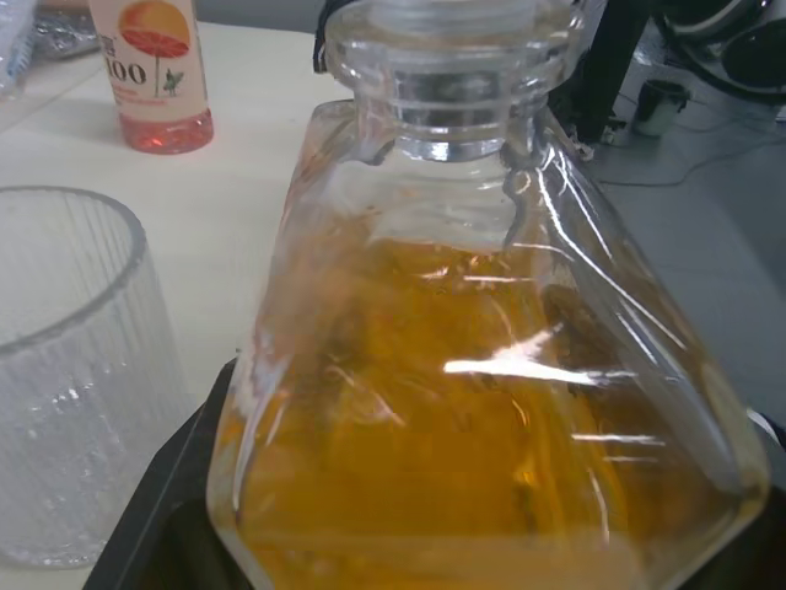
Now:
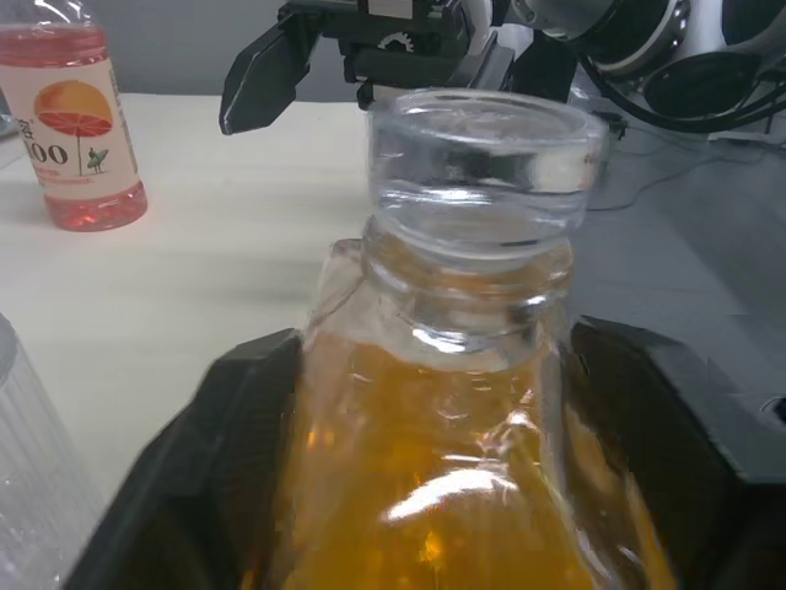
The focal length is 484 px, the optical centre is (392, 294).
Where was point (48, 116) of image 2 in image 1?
[131, 33]
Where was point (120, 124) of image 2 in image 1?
[196, 49]
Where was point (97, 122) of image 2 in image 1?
[176, 44]
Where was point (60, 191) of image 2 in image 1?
[136, 111]
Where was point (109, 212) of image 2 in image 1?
[178, 136]
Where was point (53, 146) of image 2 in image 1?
[133, 65]
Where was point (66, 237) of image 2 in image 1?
[137, 157]
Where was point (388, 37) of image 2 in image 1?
out of view
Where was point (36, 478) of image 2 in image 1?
[144, 365]
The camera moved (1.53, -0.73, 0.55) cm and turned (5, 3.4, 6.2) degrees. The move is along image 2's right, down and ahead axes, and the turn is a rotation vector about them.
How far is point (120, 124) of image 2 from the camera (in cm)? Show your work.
Match in image 1: (196, 49)
Lens distortion: small
With the camera's turn undone = (196, 49) rotated by (-5, -3.4, -6.2) degrees = (147, 118)
Shift in x = 147 - 120 = 27 px
Pixels from centre = 147 - 392 = -245 px
Depth = (focal length * move right - pixels from centre * move ahead) / shift = (484 * 1.53 - (-245) * 0.55) / 27 = (740.52 - (-134.75)) / 27 = 875.27 / 27 = 32.4 cm
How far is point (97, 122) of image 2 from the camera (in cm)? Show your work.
Match in image 1: (176, 44)
Lens distortion: small
With the camera's turn undone = (176, 44) rotated by (-5, -3.4, -6.2) degrees = (126, 114)
Shift in x = 126 - 97 = 29 px
Pixels from centre = 126 - 392 = -266 px
Depth = (focal length * move right - pixels from centre * move ahead) / shift = (484 * 1.53 - (-266) * 0.55) / 29 = (740.52 - (-146.3)) / 29 = 886.82 / 29 = 30.6 cm
